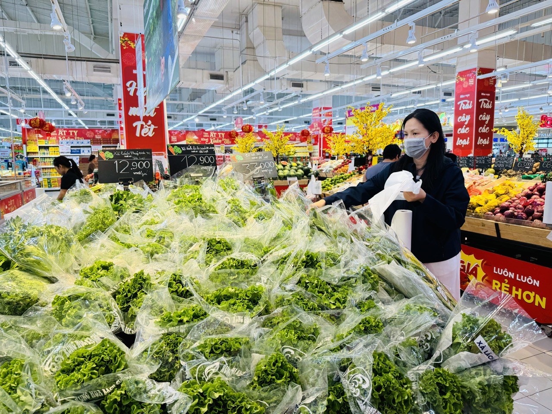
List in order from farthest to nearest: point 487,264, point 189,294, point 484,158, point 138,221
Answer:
1. point 484,158
2. point 487,264
3. point 138,221
4. point 189,294

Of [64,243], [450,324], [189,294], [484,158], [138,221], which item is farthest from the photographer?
[484,158]

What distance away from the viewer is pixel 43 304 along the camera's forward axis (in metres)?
1.23

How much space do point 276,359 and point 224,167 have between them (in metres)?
3.18

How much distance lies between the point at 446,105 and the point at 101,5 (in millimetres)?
18316

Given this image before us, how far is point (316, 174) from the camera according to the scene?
10117 millimetres

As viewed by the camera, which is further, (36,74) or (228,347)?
(36,74)

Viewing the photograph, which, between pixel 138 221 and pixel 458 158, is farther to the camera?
pixel 458 158

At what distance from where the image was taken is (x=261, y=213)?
6.77 feet

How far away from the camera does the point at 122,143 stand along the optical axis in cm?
1131

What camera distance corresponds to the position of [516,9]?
12477 millimetres

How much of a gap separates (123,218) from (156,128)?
20.5 feet

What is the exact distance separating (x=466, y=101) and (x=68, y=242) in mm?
12477

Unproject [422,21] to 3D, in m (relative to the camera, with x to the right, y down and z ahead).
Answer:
(5.35, -6.75, 14.25)

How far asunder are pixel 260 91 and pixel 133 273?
538 inches

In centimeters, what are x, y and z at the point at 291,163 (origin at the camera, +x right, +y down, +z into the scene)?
(37, -106, 952)

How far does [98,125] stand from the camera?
1190 inches

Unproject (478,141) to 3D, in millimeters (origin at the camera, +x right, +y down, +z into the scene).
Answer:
(5976, -1932, 11570)

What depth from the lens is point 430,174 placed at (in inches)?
90.0

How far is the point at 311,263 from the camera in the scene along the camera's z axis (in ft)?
4.50

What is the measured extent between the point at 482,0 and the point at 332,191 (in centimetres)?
698

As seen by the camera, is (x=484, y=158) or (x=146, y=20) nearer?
(x=146, y=20)

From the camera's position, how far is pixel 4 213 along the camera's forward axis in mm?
6398
